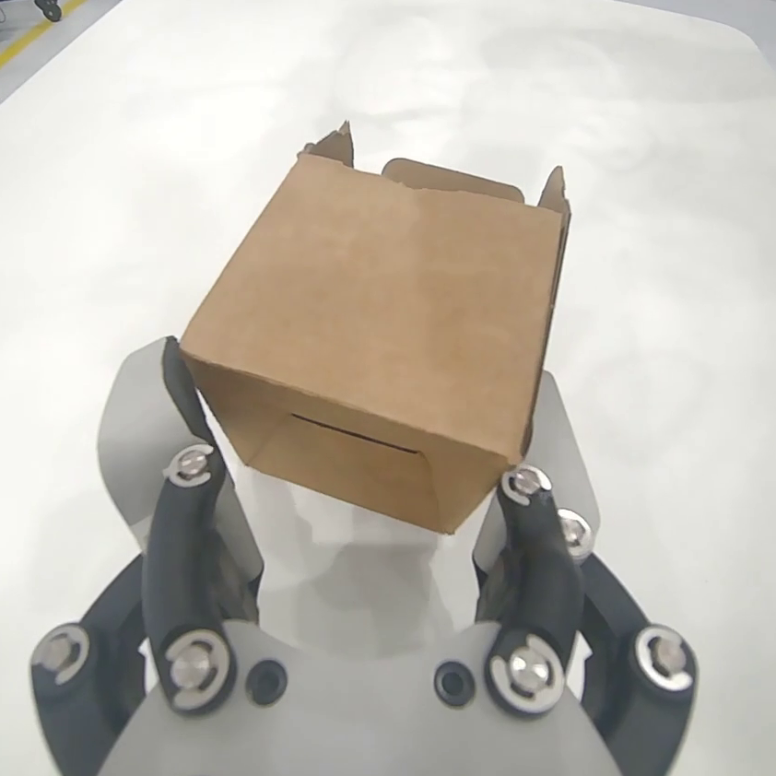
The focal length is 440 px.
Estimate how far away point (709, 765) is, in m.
0.125
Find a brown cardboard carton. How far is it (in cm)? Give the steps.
Pixel: (366, 346)
Endpoints: (211, 289), (542, 359)
Apparent span = √((542 - 211)² + (359 - 289)²) = 338 px
True span ≈ 8.2 cm
Distance = focal length × true span / apparent span = 440 × 8.2 / 338 = 10.7 cm
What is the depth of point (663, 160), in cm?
28.3
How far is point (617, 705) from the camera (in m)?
0.065
